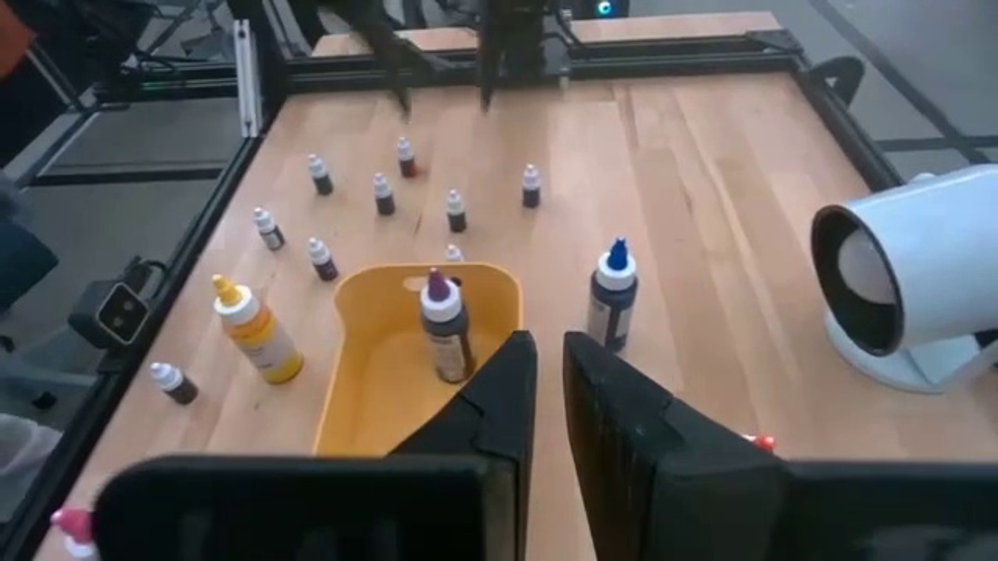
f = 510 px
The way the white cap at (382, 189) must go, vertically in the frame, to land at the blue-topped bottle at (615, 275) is down.
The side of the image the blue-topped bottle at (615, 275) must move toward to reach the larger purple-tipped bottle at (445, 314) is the left.
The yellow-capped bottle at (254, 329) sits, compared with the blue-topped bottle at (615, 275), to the left in the photo.
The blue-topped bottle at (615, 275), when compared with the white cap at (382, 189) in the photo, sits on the right.
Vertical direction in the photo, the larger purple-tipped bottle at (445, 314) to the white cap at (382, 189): up.
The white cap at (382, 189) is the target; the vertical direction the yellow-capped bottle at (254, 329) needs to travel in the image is up.
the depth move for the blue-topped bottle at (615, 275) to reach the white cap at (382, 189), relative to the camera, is farther
